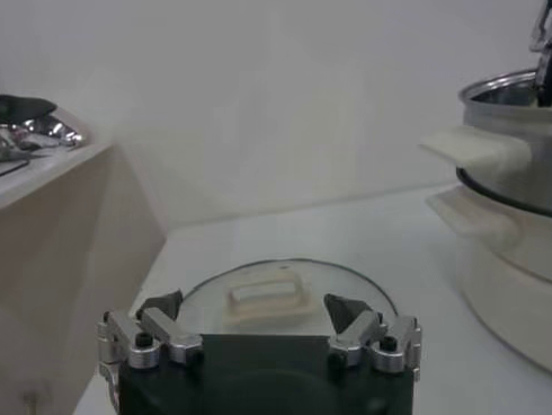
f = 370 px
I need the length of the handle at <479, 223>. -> 8.1 cm
